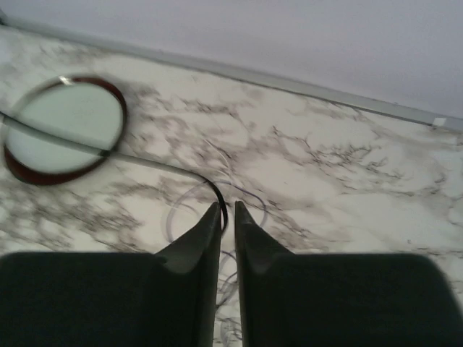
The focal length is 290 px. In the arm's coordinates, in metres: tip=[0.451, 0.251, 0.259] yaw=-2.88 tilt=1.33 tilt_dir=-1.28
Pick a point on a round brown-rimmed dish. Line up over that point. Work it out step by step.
Round brown-rimmed dish: pixel (23, 173)
Where the gripper would land: (248, 271)
Gap right in the picture: about -0.329 m
Gap up in the picture: about 0.135 m
Picture right, in the arm's axes = (cos(yaw), sin(yaw)) = (cos(-2.88), sin(-2.88)) = (-0.966, -0.259)
Picture up, in the arm's axes = (-sin(yaw), cos(yaw)) = (0.259, -0.966)
Move = gap right * picture right + gap up * picture up = -0.329 * (-0.966, -0.259) + 0.135 * (0.259, -0.966) = (0.353, -0.045) m
Goal = tip + move = (0.451, 0.251) + (0.353, -0.045) = (0.804, 0.206) m
Distance to move = sqrt(0.353^2 + (-0.045)^2) = 0.356 m
Lined up already (within 0.02 m)? 0.356 >= 0.02, so no
